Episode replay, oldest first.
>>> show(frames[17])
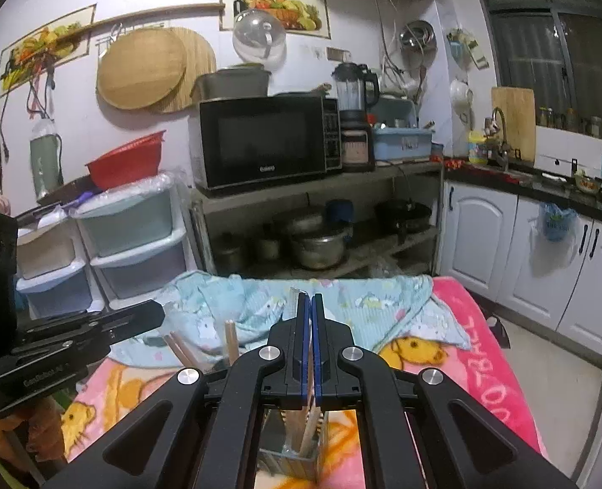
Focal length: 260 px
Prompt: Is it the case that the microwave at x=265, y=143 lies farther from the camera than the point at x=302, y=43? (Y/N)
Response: N

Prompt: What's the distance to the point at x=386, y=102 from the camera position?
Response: It's 43 inches away.

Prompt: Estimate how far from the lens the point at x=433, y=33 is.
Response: 39 inches from the camera.

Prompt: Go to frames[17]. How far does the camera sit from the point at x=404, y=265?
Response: It's about 52 inches away.

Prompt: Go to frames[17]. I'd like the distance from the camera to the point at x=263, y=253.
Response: 41 inches from the camera.

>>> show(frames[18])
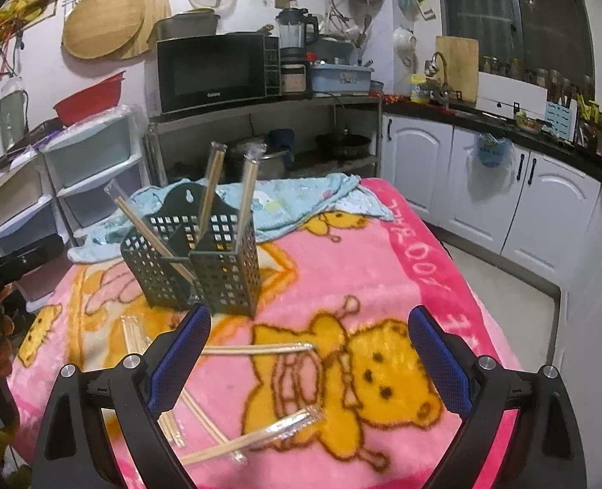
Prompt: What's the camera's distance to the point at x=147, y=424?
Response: 2 inches or so.

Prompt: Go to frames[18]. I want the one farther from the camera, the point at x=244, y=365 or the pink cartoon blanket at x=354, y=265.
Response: Looks like the pink cartoon blanket at x=354, y=265.

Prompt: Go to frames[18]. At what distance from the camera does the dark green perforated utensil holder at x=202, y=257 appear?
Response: It's 11 inches away.

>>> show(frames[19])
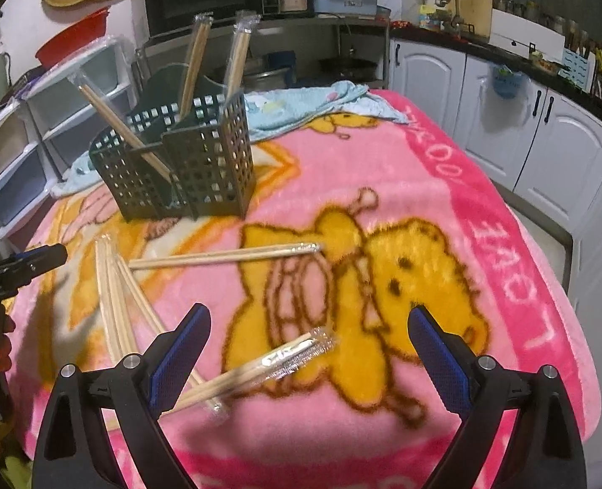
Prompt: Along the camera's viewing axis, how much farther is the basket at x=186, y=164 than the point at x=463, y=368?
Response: About 6 inches further away.

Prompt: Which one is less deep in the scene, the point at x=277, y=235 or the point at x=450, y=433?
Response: The point at x=450, y=433 is nearer the lens.

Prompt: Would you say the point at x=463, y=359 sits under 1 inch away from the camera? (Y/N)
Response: N

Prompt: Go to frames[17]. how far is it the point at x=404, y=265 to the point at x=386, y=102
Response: Close to 34 inches.

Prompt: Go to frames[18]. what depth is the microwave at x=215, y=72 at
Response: I'd estimate 27 inches.

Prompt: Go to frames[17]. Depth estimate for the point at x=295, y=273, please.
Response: It's roughly 38 inches from the lens.

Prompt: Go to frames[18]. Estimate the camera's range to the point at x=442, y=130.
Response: Maybe 42 inches.

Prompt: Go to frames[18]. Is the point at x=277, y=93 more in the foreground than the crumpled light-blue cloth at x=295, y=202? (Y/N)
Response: N

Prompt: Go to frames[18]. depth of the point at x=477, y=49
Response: I'd estimate 39 inches.

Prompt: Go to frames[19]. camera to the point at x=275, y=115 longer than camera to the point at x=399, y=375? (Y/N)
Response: Y

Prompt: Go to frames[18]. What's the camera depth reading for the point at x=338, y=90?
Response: I'd say 43 inches.

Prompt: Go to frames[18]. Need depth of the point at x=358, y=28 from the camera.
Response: Roughly 42 inches from the viewpoint.

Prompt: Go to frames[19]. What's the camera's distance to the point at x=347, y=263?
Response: The depth is 9 inches.

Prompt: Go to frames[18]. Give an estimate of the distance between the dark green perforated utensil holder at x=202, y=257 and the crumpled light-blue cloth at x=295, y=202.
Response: They're about 12 inches apart.

